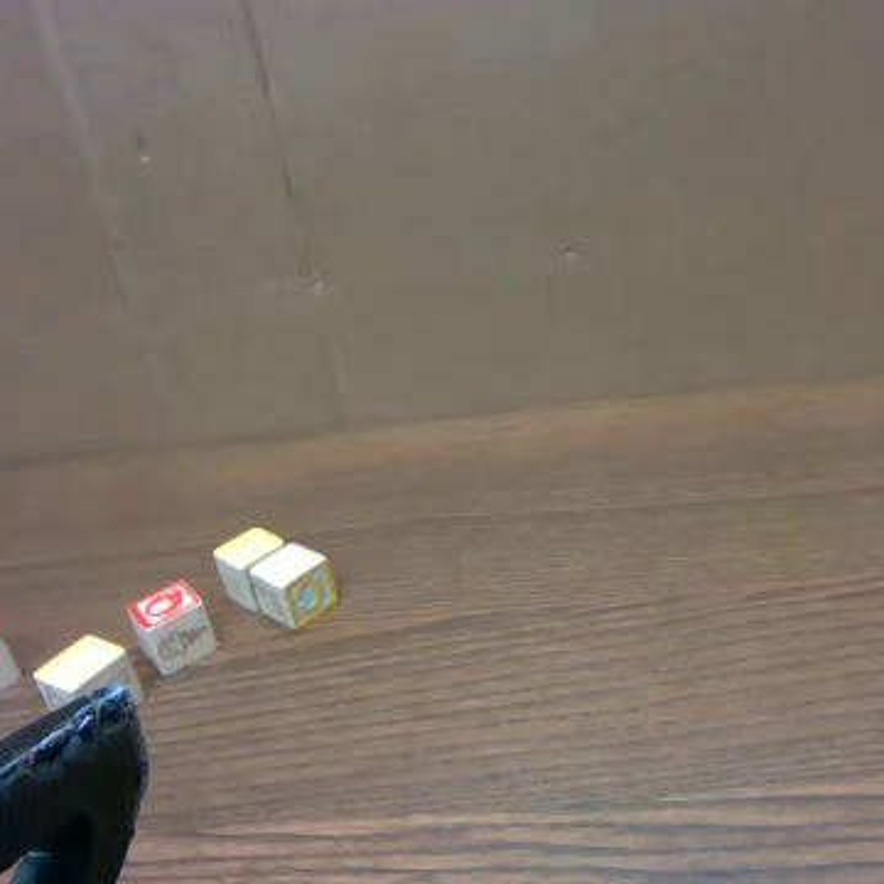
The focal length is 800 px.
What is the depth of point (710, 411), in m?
0.592
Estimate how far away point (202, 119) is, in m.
0.555
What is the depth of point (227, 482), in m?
0.588
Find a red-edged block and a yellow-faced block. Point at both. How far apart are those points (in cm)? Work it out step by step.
Red-edged block: pixel (168, 615), depth ≈ 39.2 cm
Yellow-faced block: pixel (92, 666), depth ≈ 36.3 cm
Offset across the image ≈ 2.9 cm
Depth offset = 39.2 - 36.3 = 2.9 cm
Distance = sqrt(offset across the image^2 + depth offset^2) = sqrt(2.9^2 + 2.9^2) = 4.1 cm
